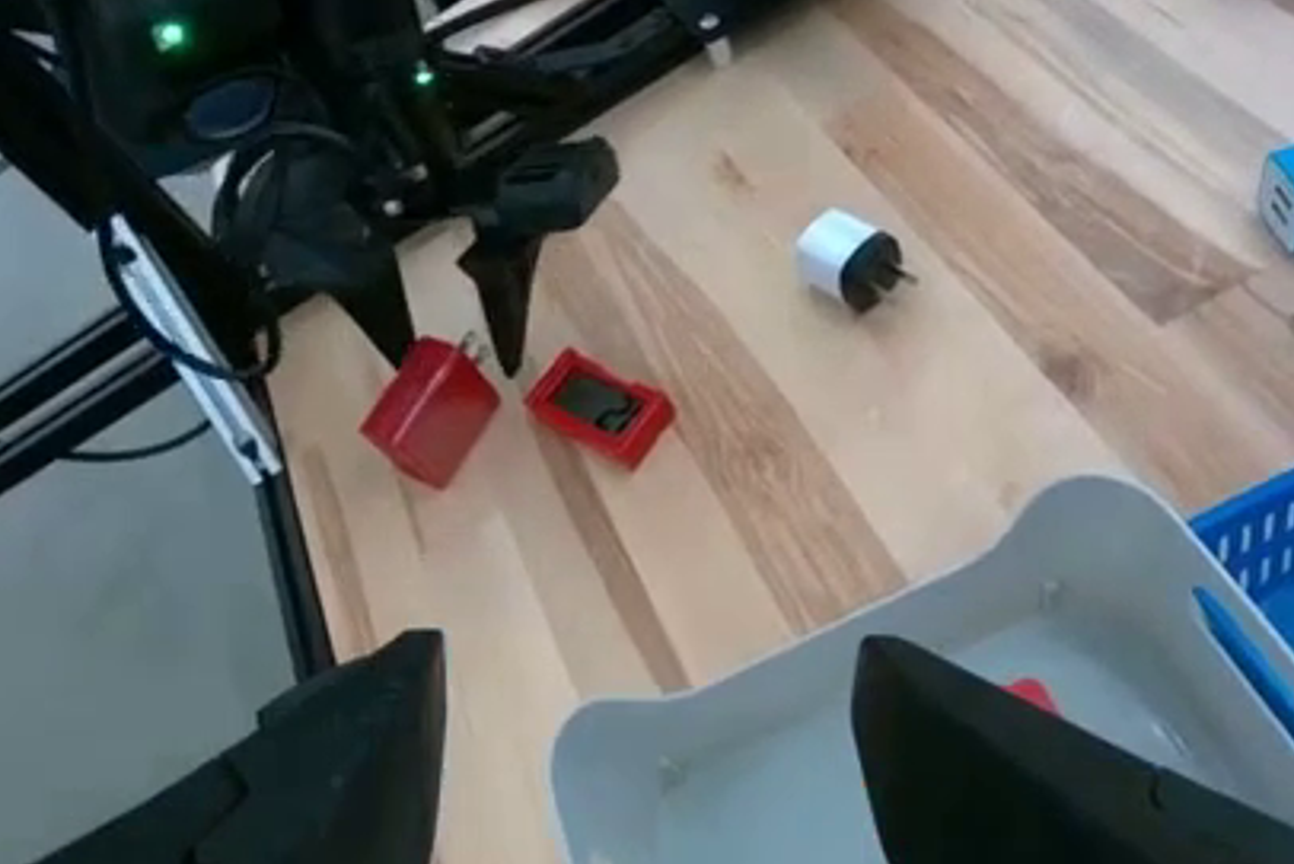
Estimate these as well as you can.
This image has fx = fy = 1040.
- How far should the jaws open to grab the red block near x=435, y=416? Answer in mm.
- ~51mm
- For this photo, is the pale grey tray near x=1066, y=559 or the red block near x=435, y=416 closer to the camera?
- the pale grey tray
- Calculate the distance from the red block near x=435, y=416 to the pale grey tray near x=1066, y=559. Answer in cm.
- ~27.1cm
